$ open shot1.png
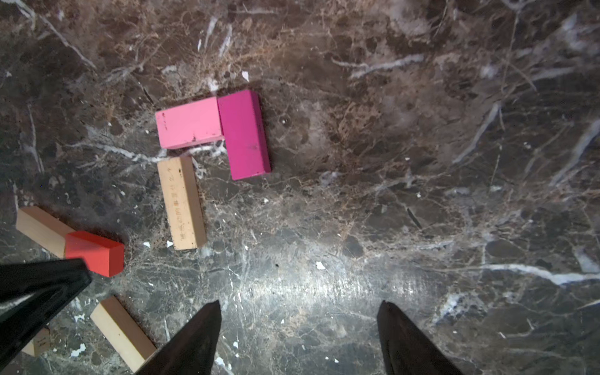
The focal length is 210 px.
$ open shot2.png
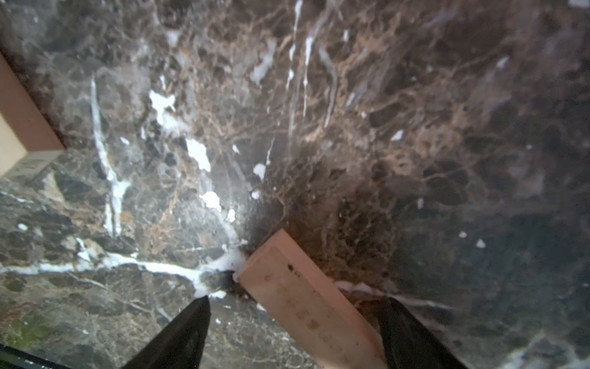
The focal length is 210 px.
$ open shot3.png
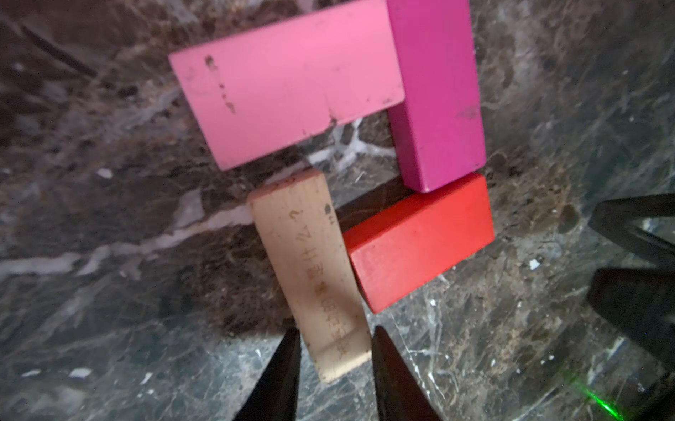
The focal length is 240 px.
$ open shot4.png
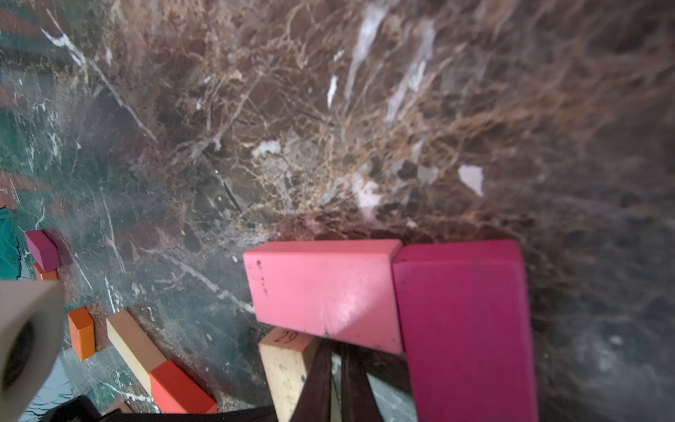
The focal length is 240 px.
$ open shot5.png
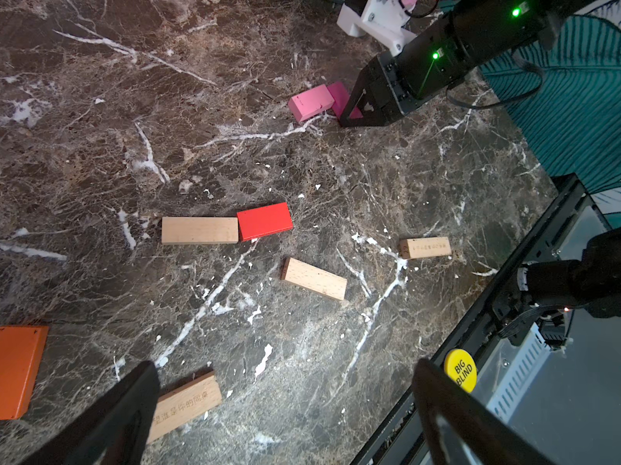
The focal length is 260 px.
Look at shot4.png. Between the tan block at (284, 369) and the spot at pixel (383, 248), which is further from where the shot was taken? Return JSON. {"answer": "tan block at (284, 369)"}
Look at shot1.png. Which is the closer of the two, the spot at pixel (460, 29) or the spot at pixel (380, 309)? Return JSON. {"answer": "spot at pixel (380, 309)"}
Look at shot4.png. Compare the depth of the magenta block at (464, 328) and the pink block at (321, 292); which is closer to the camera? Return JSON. {"answer": "magenta block"}
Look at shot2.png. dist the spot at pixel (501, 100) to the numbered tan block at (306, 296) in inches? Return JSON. {"answer_in": 3.8}
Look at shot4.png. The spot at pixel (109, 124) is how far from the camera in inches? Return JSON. {"answer_in": 6.4}
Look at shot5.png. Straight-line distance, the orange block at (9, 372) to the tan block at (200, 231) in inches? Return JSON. {"answer_in": 6.8}
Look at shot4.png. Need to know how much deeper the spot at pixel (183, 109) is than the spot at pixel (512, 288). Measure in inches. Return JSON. {"answer_in": 2.7}
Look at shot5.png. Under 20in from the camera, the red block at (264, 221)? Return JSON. {"answer": true}
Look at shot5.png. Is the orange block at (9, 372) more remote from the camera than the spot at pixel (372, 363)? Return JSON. {"answer": false}
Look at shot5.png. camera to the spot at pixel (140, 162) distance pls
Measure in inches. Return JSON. {"answer_in": 10.1}
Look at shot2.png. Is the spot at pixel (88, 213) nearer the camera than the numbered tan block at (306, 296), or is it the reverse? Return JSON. {"answer": "numbered tan block at (306, 296)"}
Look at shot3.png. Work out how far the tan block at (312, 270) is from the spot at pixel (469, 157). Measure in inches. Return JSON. {"answer_in": 2.7}
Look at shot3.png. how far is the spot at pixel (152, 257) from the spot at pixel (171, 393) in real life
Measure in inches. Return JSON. {"answer_in": 2.1}
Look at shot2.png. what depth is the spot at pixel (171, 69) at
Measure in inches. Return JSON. {"answer_in": 3.3}
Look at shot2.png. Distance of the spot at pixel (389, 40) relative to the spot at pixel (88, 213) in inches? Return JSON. {"answer_in": 6.2}
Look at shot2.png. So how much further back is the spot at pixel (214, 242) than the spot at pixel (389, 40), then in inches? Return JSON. {"answer_in": 1.2}
